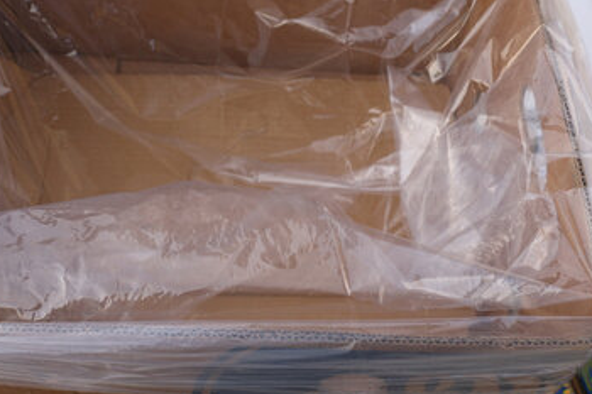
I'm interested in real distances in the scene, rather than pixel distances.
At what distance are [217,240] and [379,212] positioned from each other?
27cm

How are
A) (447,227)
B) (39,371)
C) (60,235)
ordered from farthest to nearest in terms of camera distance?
(447,227), (60,235), (39,371)

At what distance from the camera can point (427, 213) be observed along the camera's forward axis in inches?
33.3

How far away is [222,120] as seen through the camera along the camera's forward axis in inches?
35.6

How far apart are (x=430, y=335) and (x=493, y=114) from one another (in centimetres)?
37

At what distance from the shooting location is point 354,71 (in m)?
0.95

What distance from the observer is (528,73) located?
73cm

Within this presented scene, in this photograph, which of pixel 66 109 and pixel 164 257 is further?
pixel 66 109

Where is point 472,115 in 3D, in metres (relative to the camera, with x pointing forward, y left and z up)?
(0.84, -0.20, 0.09)

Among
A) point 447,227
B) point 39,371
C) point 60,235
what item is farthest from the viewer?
point 447,227

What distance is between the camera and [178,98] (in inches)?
35.5

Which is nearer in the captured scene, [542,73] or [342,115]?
[542,73]

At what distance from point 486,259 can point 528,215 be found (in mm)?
61

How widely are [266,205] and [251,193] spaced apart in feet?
0.09

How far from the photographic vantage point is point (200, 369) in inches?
20.6

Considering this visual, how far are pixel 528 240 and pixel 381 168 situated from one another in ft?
0.78

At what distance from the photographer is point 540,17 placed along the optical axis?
2.32 ft

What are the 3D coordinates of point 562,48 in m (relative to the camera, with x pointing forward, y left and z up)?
(0.69, -0.25, 0.14)

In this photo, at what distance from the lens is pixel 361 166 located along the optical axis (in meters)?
0.90

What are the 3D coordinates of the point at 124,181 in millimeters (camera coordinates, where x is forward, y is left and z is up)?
(848, 207, 18)

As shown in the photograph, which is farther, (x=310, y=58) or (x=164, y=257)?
(x=310, y=58)

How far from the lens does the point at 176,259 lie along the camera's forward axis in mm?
610

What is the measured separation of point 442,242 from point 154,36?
43 centimetres
